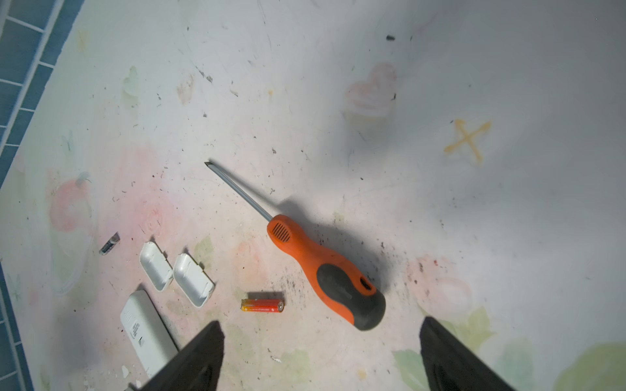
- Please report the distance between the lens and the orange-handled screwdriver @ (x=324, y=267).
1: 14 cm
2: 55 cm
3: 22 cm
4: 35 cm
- 1
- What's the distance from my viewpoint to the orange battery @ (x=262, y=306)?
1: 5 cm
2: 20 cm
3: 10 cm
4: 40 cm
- 2
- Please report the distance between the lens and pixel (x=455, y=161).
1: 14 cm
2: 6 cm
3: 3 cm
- 1
